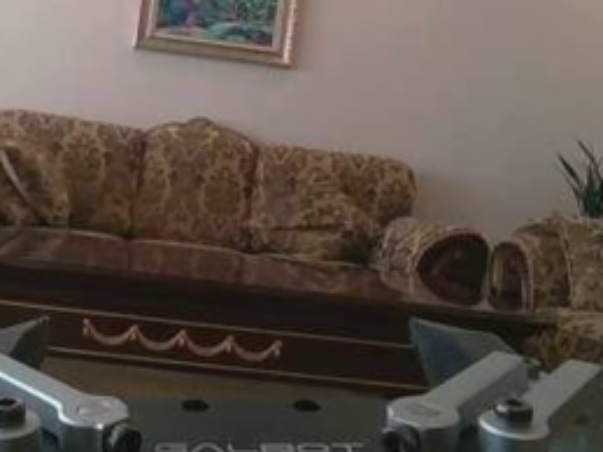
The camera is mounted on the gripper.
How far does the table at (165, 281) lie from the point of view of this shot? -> ~1.68m
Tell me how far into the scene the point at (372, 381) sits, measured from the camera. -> ~1.82m
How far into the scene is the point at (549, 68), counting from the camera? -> ~4.07m
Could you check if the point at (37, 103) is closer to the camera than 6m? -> Yep
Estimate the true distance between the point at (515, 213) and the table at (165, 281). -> ~2.71m
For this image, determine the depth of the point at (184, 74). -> ~3.74m
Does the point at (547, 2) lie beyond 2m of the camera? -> Yep
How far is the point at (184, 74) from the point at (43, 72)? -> ~0.71m
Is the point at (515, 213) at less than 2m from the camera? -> Nope
